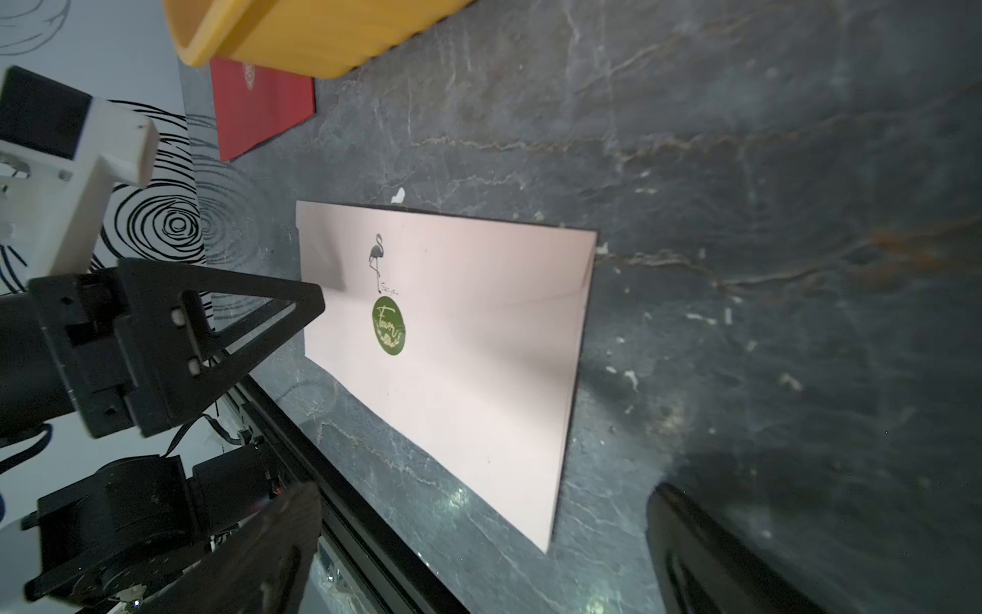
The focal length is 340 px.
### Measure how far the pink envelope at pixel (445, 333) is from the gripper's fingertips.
0.073 m

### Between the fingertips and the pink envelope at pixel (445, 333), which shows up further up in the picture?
the pink envelope at pixel (445, 333)

